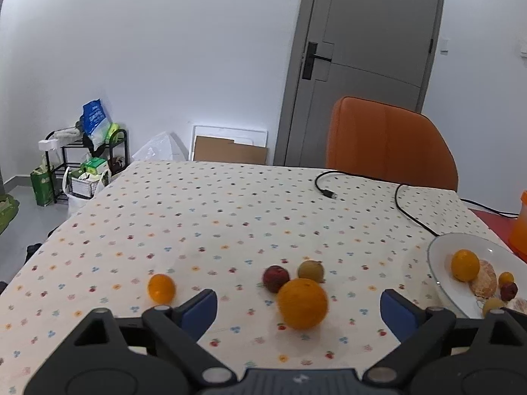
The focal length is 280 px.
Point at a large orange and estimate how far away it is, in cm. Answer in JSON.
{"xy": [302, 303], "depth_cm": 21.1}
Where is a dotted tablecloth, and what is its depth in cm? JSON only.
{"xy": [227, 216], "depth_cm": 35.6}
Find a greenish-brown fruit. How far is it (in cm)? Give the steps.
Location: (311, 270)
Edge pixels: (299, 267), (324, 273)
Span in the image = √((324 − 299)² + (273 − 267)²) = 26 px
True span ≈ 2.5 cm
Distance = focal length × true span / span in the image = 280 × 2.5 / 26 = 26.9 cm
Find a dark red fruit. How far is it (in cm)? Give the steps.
Location: (276, 278)
Edge pixels: (265, 288), (283, 268)
Span in the image = √((283 − 265)² + (288 − 268)²) = 27 px
True span ≈ 2.5 cm
Distance = focal length × true span / span in the image = 280 × 2.5 / 27 = 25.9 cm
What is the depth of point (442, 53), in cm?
135.0
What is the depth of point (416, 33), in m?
1.370
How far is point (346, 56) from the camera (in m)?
1.447
